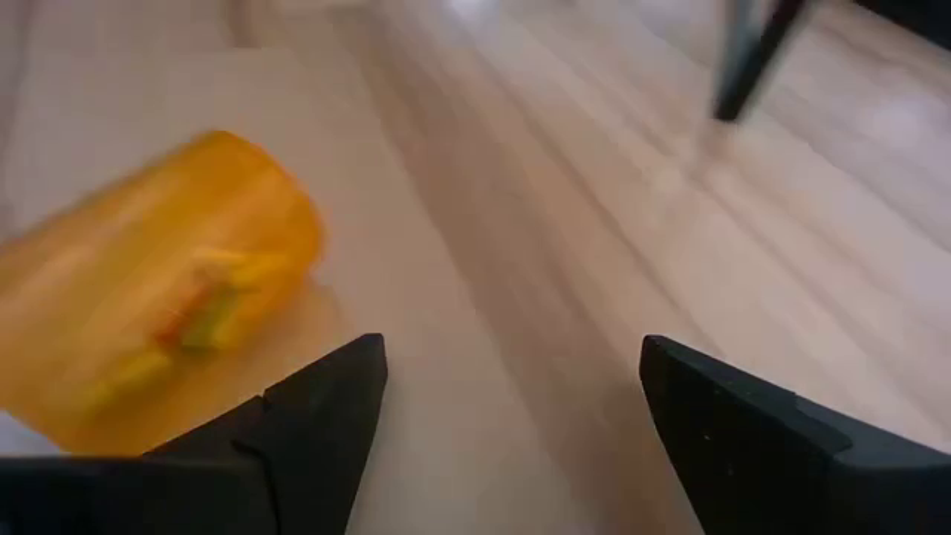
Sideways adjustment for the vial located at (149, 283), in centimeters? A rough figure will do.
7 centimeters to the left
